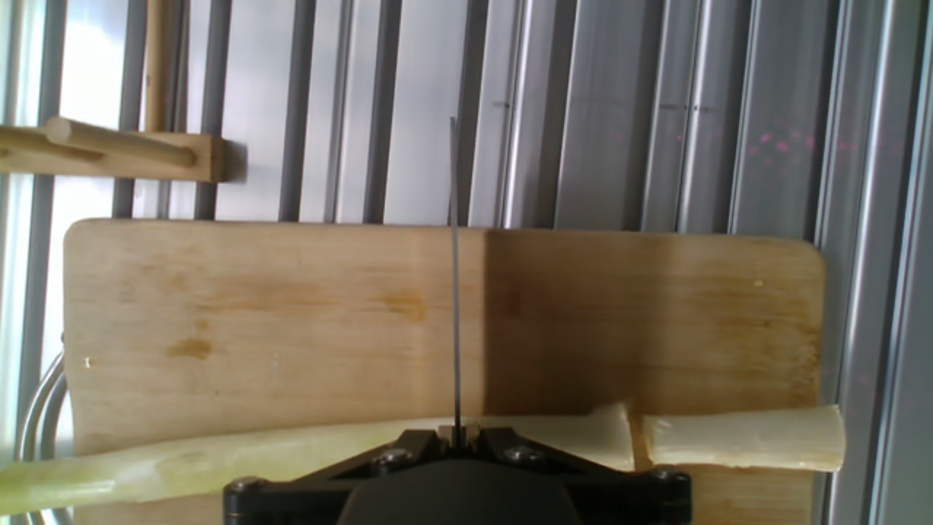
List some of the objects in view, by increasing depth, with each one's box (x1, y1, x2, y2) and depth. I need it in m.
1. wooden rack: [0, 117, 223, 182], 0.272 m
2. wooden cutting board: [64, 220, 824, 525], 0.296 m

